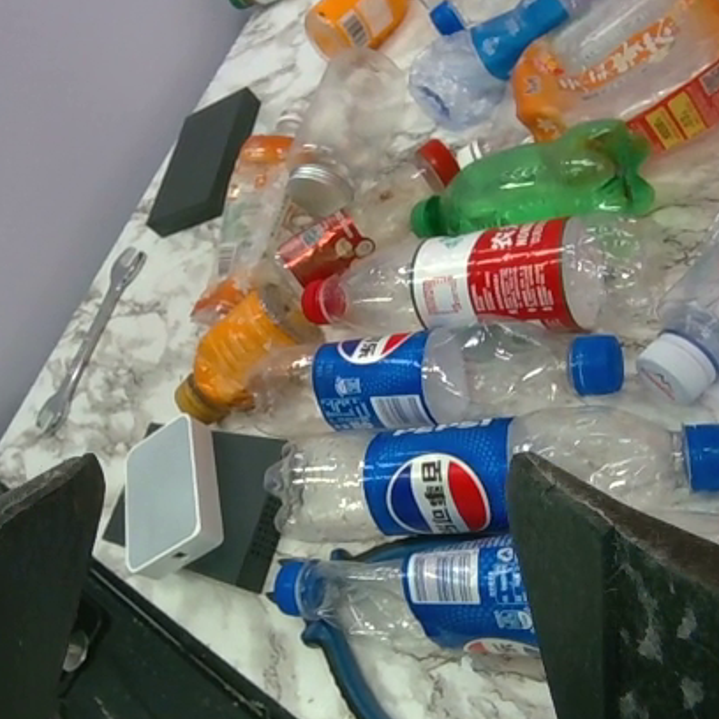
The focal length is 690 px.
**Question:** Seen by the camera, which item is not farther left, the green bottle at (578,173) or the Pepsi bottle at (351,489)?
**Answer:** the green bottle

**Question:** If the gripper closed right now aiming at the green bottle at (578,173), on which side of the gripper, from the camera's view, would the green bottle at (578,173) be left behind, right or left?
**Answer:** right

